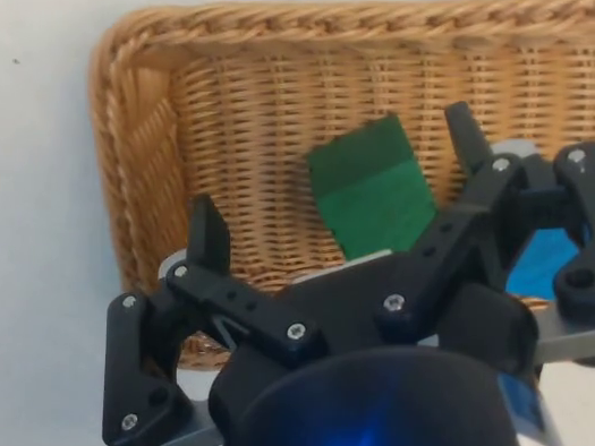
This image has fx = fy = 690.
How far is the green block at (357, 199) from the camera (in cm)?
30.0
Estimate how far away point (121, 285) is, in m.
0.349
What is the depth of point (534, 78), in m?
0.338
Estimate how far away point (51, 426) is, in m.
0.505
